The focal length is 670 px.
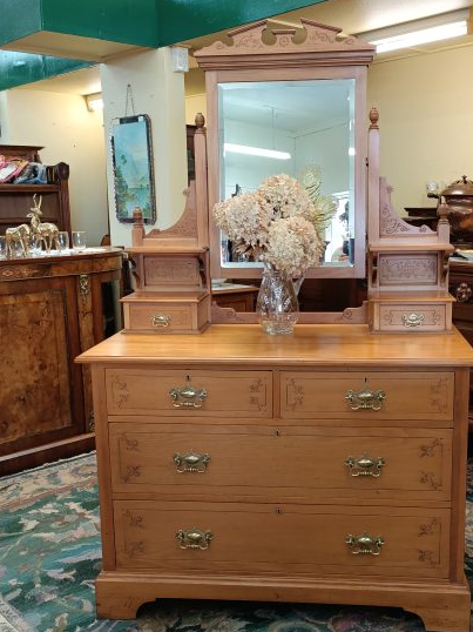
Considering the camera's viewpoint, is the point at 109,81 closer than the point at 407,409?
No

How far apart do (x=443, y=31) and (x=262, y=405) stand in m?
2.89

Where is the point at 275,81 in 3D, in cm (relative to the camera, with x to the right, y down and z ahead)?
(16, -94, 269)

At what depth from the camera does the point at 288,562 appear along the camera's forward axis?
2.37 metres

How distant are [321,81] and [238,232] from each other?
0.73 meters

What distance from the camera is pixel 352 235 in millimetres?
2667

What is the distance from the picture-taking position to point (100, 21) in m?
4.54

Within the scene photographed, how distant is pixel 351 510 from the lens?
2.30 metres

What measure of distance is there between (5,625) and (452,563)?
162 centimetres

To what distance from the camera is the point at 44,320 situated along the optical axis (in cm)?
398

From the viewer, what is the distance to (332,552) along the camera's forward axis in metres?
2.33

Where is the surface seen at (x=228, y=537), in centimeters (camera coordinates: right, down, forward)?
(-3, 79, 239)

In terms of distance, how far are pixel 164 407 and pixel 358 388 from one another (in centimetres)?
68

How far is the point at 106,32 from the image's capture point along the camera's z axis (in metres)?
4.58

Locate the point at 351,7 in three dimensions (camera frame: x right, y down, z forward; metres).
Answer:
(0.66, -1.76, 3.80)

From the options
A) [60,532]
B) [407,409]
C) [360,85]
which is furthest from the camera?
[60,532]

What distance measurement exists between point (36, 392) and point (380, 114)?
347cm

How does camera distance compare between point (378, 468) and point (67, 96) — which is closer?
point (378, 468)

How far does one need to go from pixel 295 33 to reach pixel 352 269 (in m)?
0.97

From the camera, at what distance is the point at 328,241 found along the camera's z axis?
268 centimetres

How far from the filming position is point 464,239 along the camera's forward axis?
13.9 feet

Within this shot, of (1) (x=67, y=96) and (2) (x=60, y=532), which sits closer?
(2) (x=60, y=532)

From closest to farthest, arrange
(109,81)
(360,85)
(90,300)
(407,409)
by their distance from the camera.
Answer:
(407,409) < (360,85) < (90,300) < (109,81)
